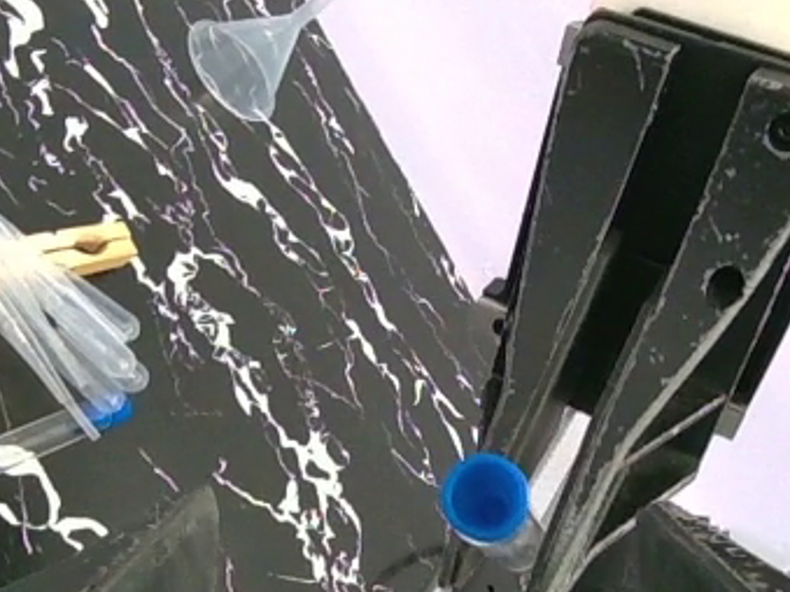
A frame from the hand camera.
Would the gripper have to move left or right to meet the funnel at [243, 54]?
Left
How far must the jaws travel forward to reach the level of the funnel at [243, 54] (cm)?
Around 40.5 cm
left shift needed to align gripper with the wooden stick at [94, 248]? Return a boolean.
True
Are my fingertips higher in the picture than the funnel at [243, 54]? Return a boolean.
False
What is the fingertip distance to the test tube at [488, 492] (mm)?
Around 15 mm
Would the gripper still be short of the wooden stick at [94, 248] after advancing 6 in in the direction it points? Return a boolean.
True
